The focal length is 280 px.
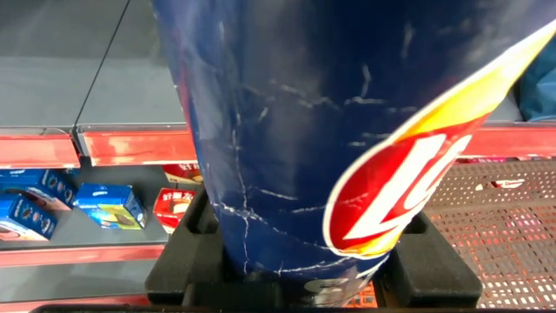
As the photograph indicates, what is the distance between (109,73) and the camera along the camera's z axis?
35.5 centimetres

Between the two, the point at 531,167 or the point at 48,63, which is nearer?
the point at 48,63

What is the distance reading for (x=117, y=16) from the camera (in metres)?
0.418

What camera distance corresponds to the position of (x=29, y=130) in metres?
0.302

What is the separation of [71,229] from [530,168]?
2.969ft

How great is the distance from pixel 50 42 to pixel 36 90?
3.65 inches

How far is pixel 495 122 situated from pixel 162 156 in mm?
412

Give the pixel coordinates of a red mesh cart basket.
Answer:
(509, 216)

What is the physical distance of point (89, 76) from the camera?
0.350 meters

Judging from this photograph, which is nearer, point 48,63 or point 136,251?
point 48,63

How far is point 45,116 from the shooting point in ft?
1.031

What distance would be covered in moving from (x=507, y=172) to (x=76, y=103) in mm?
638

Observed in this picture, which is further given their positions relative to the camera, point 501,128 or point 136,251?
point 136,251

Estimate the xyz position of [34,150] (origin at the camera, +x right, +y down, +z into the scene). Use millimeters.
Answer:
(-260, -7, 303)

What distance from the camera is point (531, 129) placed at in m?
0.359

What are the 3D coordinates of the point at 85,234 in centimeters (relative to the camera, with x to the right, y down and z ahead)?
(-42.0, 17.0, 62.0)

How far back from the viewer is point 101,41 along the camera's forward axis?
0.388 m

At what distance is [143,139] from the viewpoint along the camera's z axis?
0.312 m
